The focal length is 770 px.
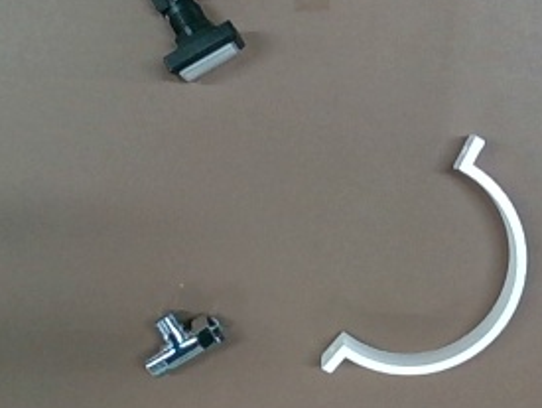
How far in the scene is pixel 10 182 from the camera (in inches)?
21.59

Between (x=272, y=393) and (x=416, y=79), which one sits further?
(x=272, y=393)

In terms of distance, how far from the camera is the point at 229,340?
553 mm

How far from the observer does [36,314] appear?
22.03 inches

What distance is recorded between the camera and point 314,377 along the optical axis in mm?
554

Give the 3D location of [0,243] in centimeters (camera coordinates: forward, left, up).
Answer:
(55.4, 19.0, -2.9)

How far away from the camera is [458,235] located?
1.752 feet

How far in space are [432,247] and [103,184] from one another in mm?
235

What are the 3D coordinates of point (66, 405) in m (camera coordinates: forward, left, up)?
(0.567, 0.151, -0.149)

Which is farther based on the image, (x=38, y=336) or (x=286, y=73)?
(x=38, y=336)

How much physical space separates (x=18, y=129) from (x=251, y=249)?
0.587 feet

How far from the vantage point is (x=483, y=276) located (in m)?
0.536

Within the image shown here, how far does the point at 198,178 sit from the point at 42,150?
0.108m

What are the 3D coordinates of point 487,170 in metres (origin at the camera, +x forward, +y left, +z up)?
(0.527, -0.152, 0.023)

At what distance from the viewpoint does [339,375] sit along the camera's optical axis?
1.812 feet

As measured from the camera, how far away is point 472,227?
1.747ft

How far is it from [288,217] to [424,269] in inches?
4.08

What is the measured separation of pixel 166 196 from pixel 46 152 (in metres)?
0.087

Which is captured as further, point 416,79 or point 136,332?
point 136,332

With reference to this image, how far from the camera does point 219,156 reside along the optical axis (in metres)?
0.537

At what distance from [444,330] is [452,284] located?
0.034m
